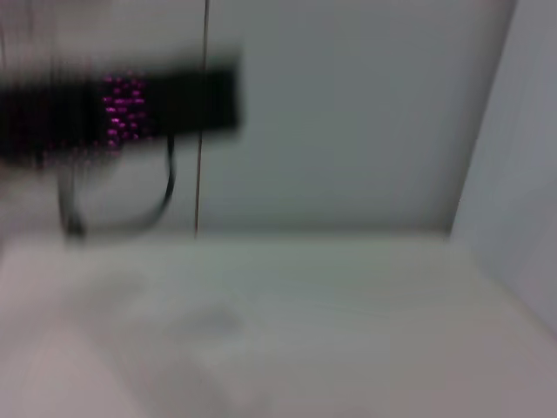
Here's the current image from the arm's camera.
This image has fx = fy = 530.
Operator: Which is nearer to the camera, would you say: the point at (x=194, y=41) or the point at (x=356, y=171)?
a: the point at (x=356, y=171)
b: the point at (x=194, y=41)
Robot: b
Operator: For the point at (x=377, y=267) and the point at (x=177, y=318), how much farther from the camera is the first?
a: 0.226 m
b: 0.395 m
c: 0.691 m
d: 0.129 m
Robot: d
Operator: How far is the point at (x=358, y=77) from me, looking through this camera?
a: 0.656 m
b: 0.352 m
Robot: a
Operator: Need depth of the point at (x=510, y=88) from the camera.
a: 0.324 m
b: 2.460 m
c: 1.252 m
d: 0.637 m
Robot: d
Operator: Give an estimate of the distance between the point at (x=194, y=41) and the point at (x=377, y=267).
a: 0.370 m
b: 0.077 m
c: 0.169 m
Robot: a
Operator: Please report the distance between the lens and the point at (x=103, y=298).
a: 0.604 m
b: 0.425 m
c: 0.299 m
d: 0.210 m
Robot: a
